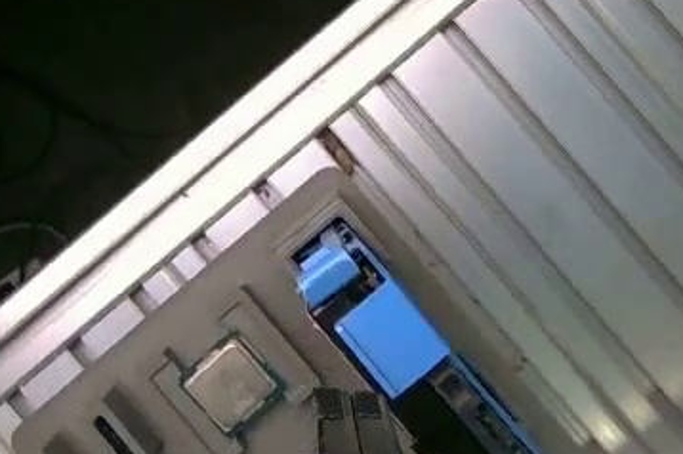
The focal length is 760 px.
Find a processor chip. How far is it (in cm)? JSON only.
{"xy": [227, 384], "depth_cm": 34.7}
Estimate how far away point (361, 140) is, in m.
0.370
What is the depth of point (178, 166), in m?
0.370
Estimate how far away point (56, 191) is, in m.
1.210
